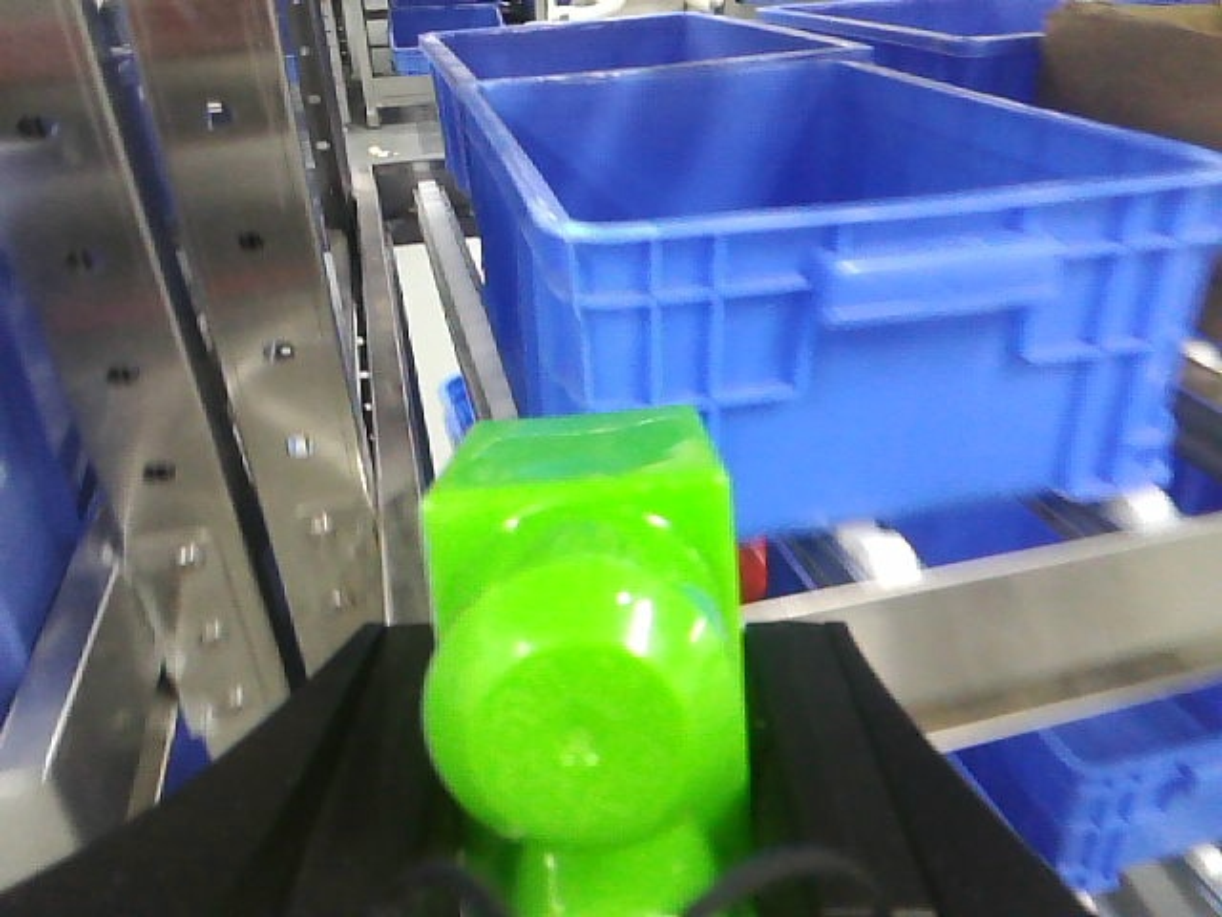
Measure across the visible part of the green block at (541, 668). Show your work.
True size: about 3.2 cm
Opposite edges: (426, 674), (744, 658)
Size in pixels = sqrt((744 - 426)^2 + (674 - 658)^2) = 318 px
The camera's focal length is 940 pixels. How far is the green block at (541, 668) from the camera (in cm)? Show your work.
Depth = focal length * true size / size in pixels = 940 * 3.2 / 318 = 9.5 cm
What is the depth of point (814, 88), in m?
0.772
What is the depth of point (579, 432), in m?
0.127
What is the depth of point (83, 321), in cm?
35.7
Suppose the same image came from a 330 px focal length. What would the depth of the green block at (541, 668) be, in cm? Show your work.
Depth = focal length * true size / size in pixels = 330 * 3.2 / 318 = 3.3 cm
